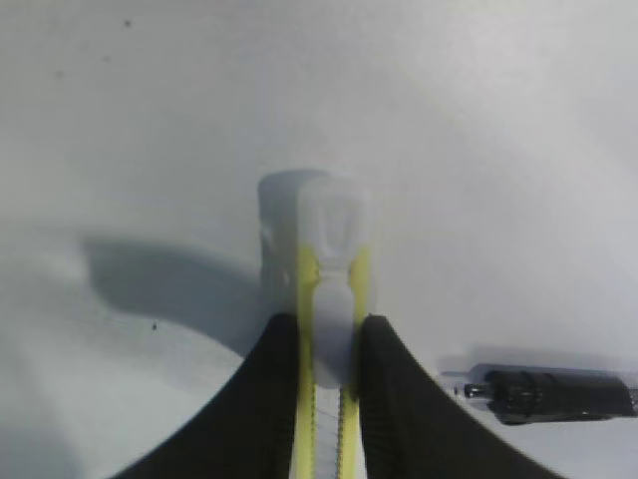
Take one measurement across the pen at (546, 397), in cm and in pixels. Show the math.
True size: about 1.4 cm
Opposite edges: (546, 372), (546, 421)
Apparent size = 421 - 372 = 49 px
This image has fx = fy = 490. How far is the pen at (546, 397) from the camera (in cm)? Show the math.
Depth = focal length * true size / apparent size = 490 * 1.4 / 49 = 14.0 cm
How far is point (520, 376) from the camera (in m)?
0.14
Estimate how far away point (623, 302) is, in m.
0.14
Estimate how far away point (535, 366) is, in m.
0.14
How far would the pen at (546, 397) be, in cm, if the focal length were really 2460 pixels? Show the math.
Depth = focal length * true size / apparent size = 2460 * 1.4 / 49 = 70.3 cm
